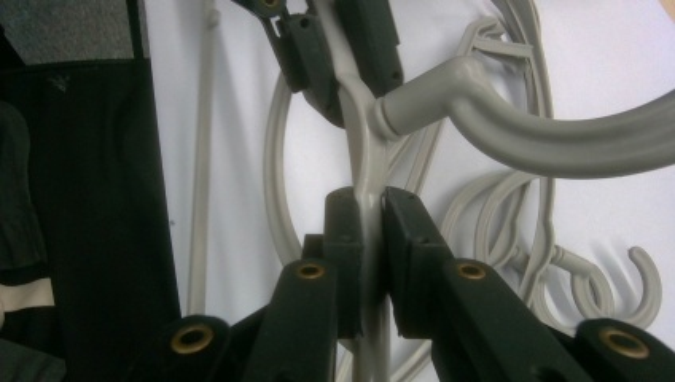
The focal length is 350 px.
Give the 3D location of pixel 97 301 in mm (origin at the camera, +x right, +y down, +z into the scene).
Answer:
(-173, 80, 249)

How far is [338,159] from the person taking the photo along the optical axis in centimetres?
24.7

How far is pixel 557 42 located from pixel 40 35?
1136 mm

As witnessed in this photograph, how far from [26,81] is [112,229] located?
17.1 centimetres

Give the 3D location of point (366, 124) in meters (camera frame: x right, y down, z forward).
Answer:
(0.007, -0.016, 0.083)

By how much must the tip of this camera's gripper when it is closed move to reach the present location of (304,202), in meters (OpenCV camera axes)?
(-0.030, 0.001, 0.120)

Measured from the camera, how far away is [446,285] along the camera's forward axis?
0.212 feet

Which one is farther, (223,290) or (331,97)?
(223,290)

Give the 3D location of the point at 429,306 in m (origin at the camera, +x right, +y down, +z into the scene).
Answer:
(0.020, 0.025, 0.074)

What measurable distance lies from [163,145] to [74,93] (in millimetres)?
154

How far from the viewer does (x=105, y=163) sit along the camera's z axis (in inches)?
11.10

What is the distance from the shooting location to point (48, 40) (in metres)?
0.873

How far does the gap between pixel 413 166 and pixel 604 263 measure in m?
0.156

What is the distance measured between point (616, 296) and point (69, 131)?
0.443 metres

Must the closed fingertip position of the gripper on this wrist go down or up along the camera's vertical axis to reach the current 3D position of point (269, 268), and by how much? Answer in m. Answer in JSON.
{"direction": "down", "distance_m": 0.041}

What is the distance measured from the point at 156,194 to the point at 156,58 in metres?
0.105

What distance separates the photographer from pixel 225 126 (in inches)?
9.56

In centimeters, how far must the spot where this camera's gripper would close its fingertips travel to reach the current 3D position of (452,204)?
14.5

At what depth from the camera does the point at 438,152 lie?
10.29 inches

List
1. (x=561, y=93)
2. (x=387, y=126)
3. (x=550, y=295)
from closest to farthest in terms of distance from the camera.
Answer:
(x=387, y=126) < (x=550, y=295) < (x=561, y=93)

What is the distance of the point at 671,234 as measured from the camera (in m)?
0.266

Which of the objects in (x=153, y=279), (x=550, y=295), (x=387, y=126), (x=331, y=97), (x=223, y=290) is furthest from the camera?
(x=153, y=279)

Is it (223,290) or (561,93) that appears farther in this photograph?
(561,93)

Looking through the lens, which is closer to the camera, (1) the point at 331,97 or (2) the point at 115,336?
(1) the point at 331,97

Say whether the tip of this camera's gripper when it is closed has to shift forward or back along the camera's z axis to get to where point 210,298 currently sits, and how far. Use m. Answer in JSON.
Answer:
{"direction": "forward", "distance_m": 0.092}

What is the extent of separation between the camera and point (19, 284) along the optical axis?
25.5 centimetres

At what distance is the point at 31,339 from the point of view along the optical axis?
245 mm
